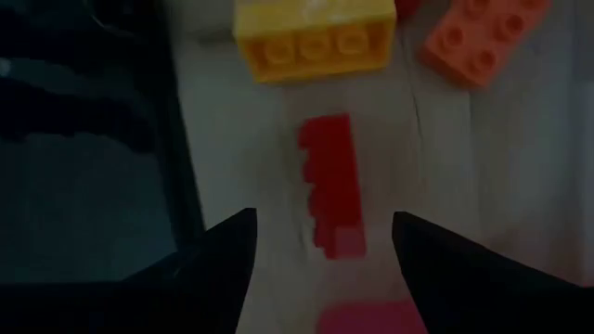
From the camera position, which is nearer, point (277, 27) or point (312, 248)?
point (277, 27)

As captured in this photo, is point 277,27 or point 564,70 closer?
point 277,27

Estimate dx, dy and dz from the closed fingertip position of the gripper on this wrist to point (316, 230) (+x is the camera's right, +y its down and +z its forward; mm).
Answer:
(-3, 9, 28)

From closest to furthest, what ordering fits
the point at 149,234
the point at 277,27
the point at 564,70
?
the point at 277,27
the point at 564,70
the point at 149,234

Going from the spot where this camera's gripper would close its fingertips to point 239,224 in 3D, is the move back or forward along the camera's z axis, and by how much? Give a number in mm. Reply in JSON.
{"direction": "back", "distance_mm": 19}

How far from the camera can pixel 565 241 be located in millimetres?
155

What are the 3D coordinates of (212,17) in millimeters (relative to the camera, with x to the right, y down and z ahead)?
(-43, -74, 147)

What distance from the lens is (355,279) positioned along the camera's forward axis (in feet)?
0.564

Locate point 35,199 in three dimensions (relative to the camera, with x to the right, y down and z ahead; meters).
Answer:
(-0.166, 0.019, 0.188)

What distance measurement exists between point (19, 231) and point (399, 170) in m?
0.239

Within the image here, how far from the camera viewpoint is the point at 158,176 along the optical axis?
175 millimetres

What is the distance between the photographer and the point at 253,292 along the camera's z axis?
0.594ft

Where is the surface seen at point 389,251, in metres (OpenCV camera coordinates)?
(0.049, 0.046, 0.167)

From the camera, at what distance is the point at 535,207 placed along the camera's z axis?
0.153 m

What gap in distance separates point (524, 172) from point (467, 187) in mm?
28

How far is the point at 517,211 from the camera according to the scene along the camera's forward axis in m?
0.155

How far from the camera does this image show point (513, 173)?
0.152 meters

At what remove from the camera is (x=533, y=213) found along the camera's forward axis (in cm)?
15.4

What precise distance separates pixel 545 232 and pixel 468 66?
0.323 ft

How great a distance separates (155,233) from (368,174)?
0.426 feet

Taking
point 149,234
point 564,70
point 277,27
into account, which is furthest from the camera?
point 149,234

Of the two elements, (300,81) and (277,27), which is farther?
(300,81)

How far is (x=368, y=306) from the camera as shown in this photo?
17.3cm

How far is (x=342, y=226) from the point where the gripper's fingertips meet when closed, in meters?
0.027

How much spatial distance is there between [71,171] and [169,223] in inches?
2.67

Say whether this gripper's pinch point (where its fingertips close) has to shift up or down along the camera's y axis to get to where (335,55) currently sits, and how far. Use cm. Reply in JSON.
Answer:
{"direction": "up", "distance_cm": 6.8}

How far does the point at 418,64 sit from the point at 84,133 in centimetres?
18.9
